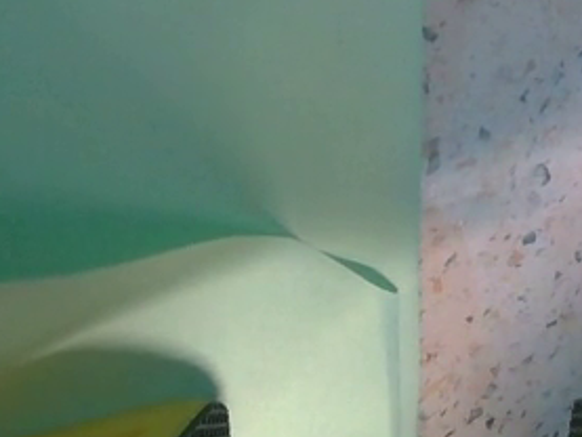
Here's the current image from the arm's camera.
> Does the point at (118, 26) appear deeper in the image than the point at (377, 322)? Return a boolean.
False
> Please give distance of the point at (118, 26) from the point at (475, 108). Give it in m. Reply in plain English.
As the crow flies, the point at (118, 26) to the point at (475, 108) is 0.046 metres.
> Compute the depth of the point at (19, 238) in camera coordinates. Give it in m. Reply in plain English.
Measured from the camera, the point at (19, 238) is 0.073 metres away.
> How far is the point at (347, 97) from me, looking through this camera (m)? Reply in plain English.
From the lens, the point at (347, 97) is about 0.084 metres away.
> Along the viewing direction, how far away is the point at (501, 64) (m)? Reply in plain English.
The camera sees the point at (501, 64) at a depth of 0.094 metres.
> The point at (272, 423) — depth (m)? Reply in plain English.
Measured from the camera, the point at (272, 423) is 0.102 metres away.
